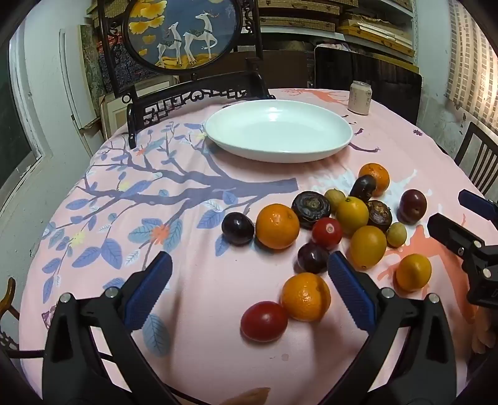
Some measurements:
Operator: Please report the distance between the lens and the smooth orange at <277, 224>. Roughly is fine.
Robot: 6 in
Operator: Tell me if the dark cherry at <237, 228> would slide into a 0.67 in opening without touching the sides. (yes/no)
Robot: No
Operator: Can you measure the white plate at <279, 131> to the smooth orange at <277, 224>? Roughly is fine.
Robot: 9 in
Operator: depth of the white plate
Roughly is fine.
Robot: 13 in
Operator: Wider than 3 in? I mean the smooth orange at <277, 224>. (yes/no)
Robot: No
